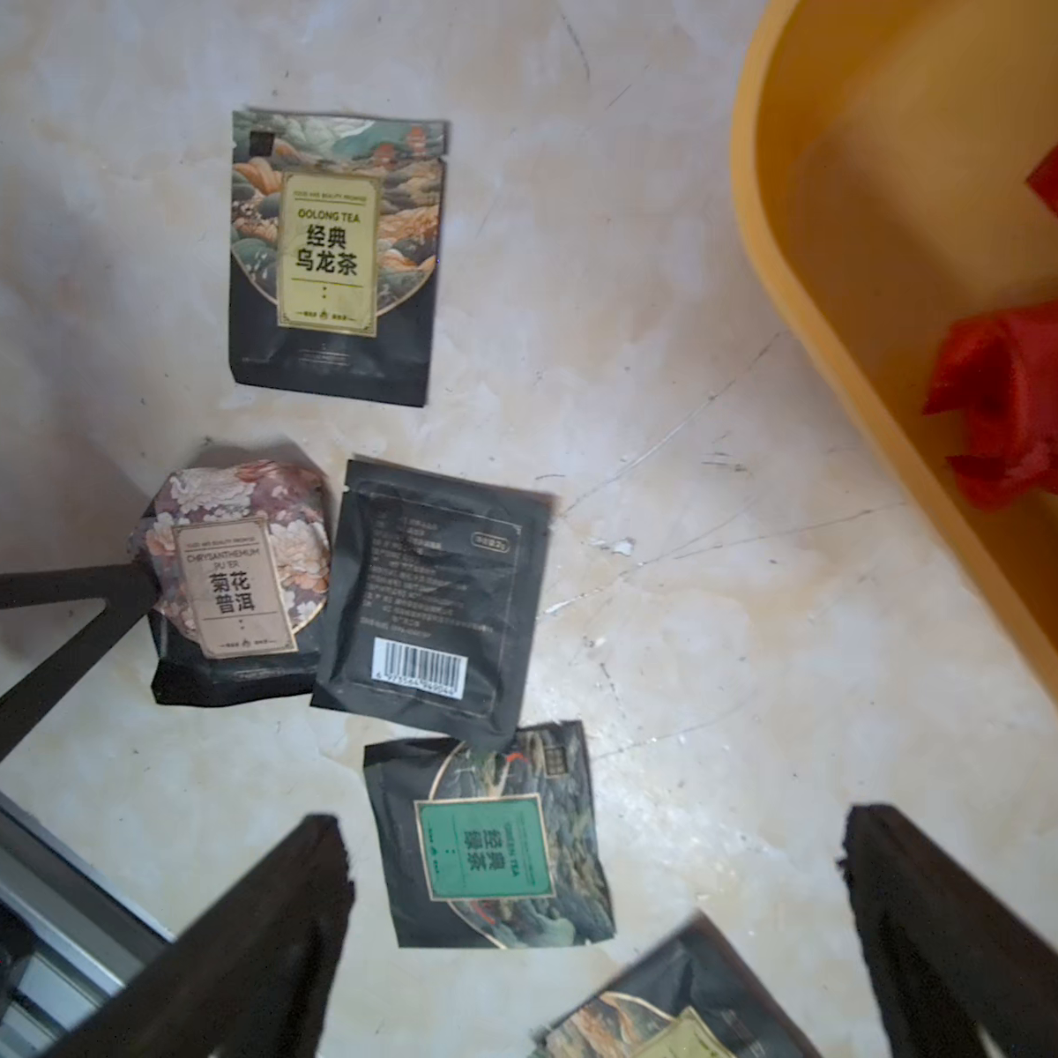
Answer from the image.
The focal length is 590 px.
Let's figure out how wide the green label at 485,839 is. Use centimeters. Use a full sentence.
The width across the green label at 485,839 works out to 5.0 centimeters.
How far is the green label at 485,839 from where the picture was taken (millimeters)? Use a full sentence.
Along the camera's viewing axis, the green label at 485,839 is 230 millimeters out.
